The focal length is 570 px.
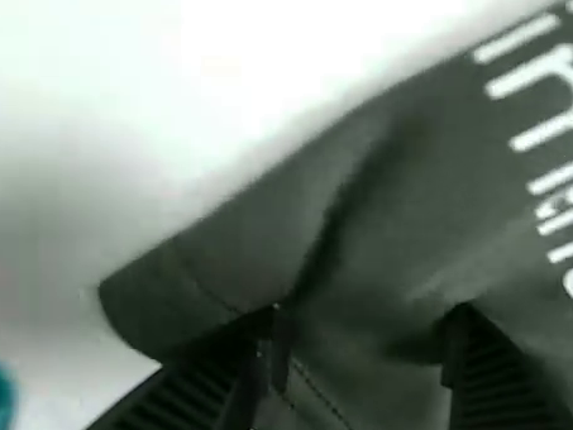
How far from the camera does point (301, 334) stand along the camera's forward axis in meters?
0.133

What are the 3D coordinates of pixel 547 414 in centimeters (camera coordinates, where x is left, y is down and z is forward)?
(-4.1, 3.2, 9.1)

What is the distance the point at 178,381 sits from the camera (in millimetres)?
103

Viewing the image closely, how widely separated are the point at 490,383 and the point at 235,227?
56 millimetres

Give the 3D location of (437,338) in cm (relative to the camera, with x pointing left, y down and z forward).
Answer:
(-3.4, 2.8, 13.1)

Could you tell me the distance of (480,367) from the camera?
10.4 centimetres

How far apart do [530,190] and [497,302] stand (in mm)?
27

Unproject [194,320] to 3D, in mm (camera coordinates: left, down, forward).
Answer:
(20, 23, 126)

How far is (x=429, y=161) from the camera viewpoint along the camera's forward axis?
0.114 metres

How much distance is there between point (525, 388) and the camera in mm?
97

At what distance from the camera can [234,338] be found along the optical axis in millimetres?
117

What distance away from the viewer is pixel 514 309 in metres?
0.130

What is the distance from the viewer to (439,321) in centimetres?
12.8

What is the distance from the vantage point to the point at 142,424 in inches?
3.60
